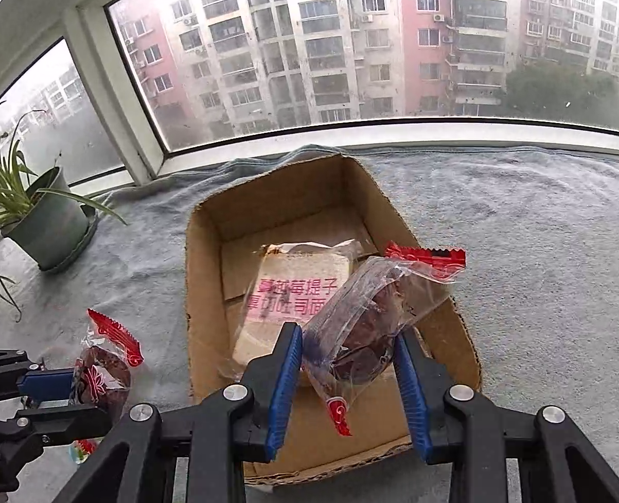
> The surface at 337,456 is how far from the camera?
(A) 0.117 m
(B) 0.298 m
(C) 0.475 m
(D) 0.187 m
(D) 0.187 m
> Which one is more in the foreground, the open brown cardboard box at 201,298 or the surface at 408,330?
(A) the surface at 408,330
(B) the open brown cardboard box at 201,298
(A) the surface at 408,330
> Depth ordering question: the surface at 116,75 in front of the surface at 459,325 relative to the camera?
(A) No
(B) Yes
(A) No
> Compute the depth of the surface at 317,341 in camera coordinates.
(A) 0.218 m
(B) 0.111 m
(B) 0.111 m
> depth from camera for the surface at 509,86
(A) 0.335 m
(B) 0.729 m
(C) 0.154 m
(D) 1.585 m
(A) 0.335 m
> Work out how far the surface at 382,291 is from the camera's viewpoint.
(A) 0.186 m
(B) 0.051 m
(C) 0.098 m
(C) 0.098 m
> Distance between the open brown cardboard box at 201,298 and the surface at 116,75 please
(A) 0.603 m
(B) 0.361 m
(B) 0.361 m
